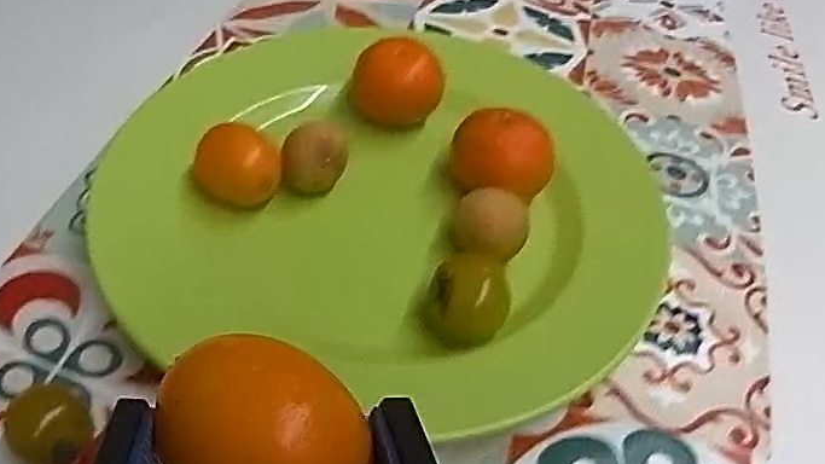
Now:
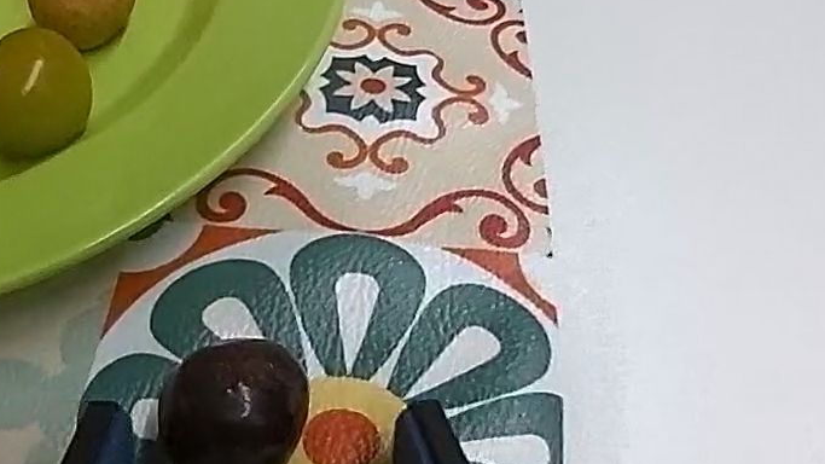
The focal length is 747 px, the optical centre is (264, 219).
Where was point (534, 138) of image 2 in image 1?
[766, 377]
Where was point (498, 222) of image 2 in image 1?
[741, 432]
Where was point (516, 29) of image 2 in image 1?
[761, 294]
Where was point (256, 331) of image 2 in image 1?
out of view
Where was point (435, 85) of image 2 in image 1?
[709, 331]
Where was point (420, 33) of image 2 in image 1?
[701, 290]
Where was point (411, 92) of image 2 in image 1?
[695, 335]
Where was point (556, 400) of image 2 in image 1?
out of view
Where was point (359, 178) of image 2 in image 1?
[662, 391]
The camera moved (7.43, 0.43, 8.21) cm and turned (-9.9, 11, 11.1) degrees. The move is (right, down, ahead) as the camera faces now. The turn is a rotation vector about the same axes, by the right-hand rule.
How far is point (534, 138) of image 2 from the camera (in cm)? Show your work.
Same point in image 1: (766, 377)
Lens distortion: too large to triangulate
Estimated depth ~ 17.6 cm
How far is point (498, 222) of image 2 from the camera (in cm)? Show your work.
Same point in image 1: (741, 432)
Lens distortion: too large to triangulate
Estimated depth ~ 16.2 cm
